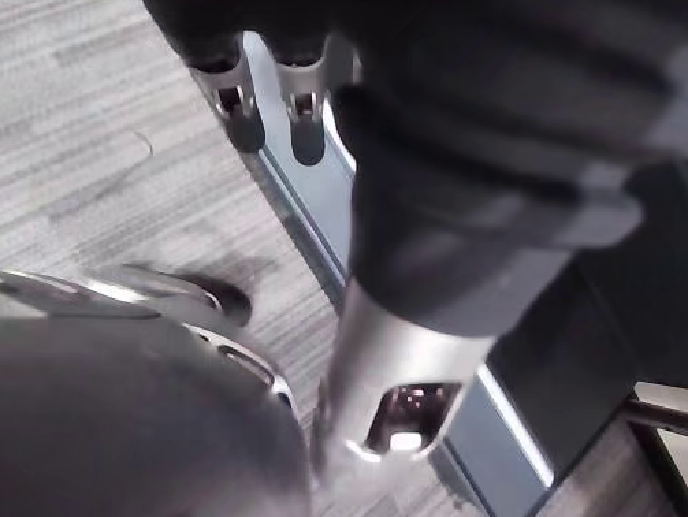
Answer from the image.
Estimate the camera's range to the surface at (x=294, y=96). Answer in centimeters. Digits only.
17.0

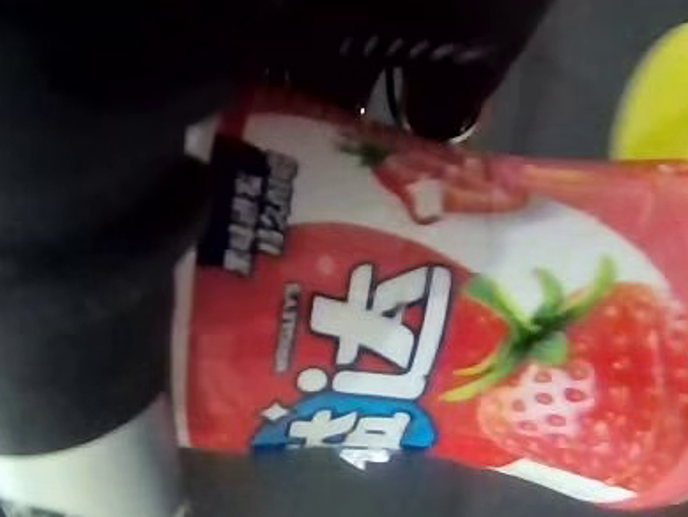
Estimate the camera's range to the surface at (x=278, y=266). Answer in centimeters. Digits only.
8.2

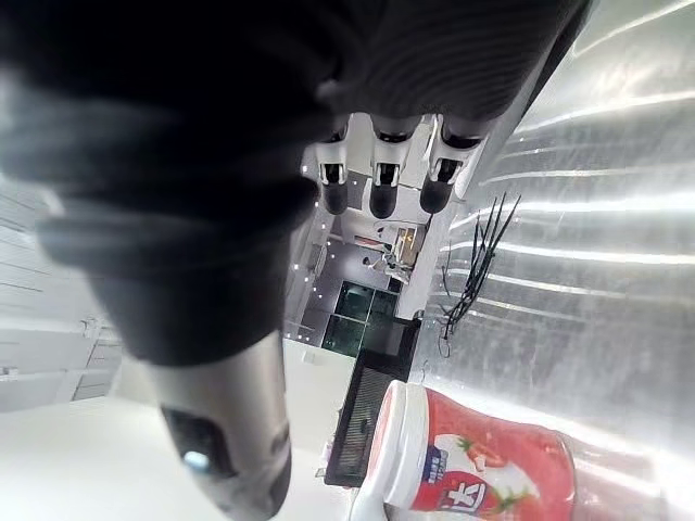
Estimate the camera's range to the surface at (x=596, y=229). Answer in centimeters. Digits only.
20.2

